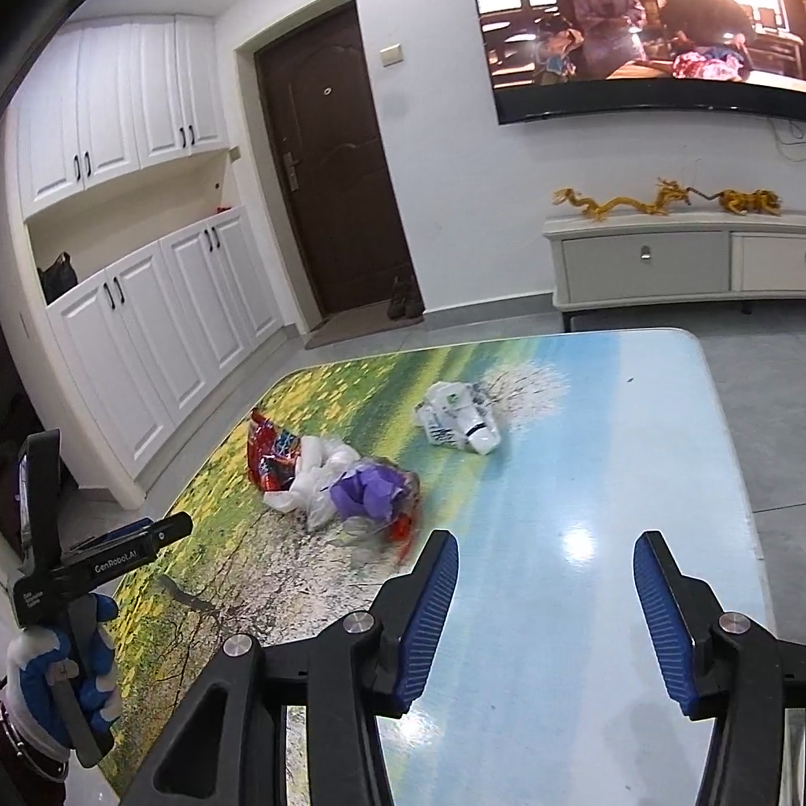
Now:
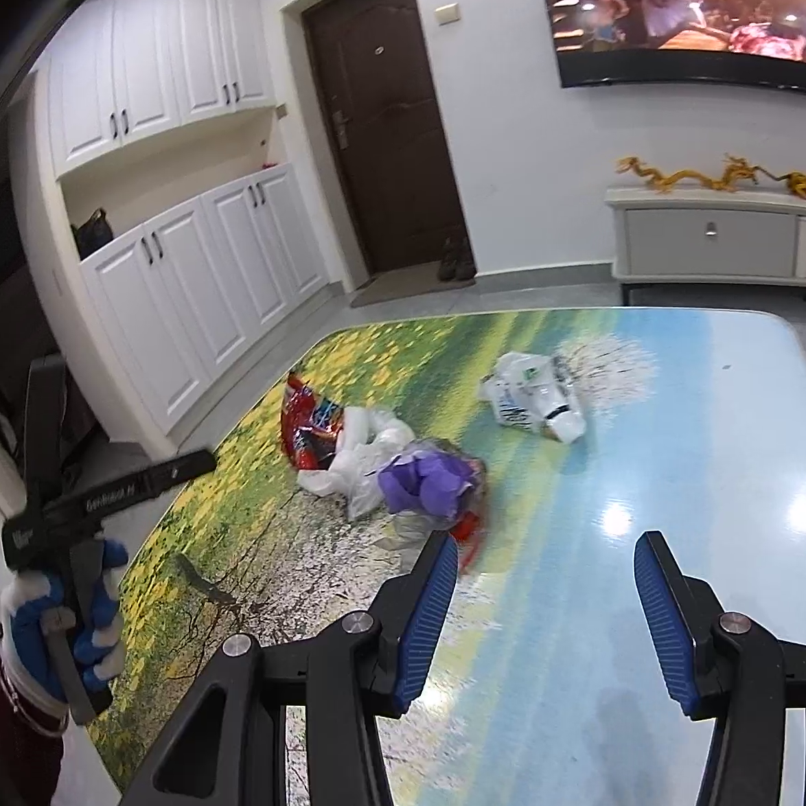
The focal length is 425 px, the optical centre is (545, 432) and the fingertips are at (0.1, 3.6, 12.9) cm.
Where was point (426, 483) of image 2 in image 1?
[367, 491]
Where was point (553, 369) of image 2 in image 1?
[472, 393]
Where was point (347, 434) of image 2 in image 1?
[303, 459]
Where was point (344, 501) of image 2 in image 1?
[304, 516]
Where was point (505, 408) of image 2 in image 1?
[434, 429]
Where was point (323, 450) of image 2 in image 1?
[284, 475]
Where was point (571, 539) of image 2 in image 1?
[489, 532]
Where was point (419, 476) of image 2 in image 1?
[361, 486]
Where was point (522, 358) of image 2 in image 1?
[446, 386]
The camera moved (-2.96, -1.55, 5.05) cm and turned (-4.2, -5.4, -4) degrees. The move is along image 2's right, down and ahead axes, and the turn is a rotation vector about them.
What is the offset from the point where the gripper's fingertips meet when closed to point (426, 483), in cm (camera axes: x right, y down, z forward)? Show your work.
Match in image 1: (367, 491)
Lens distortion: too large to triangulate
Estimated depth ≈ 22.4 cm
Right of the camera ≈ -6.5 cm
Down from the camera ≈ 2.7 cm
From the fingertips = (right, down, depth) - fingertips = (-6.5, 2.7, 22.4) - (0.1, 3.6, 12.9) = (-6.6, -0.9, 9.5) cm
Between the fingers? no
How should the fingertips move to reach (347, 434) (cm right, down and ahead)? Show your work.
Match in image 1: (303, 459)
Lens distortion: too large to triangulate
Estimated depth ≈ 28.8 cm
Right of the camera ≈ -14.6 cm
Down from the camera ≈ 0.1 cm
From the fingertips = (right, down, depth) - fingertips = (-14.6, 0.1, 28.8) - (0.1, 3.6, 12.9) = (-14.7, -3.5, 15.9) cm
Between the fingers? no
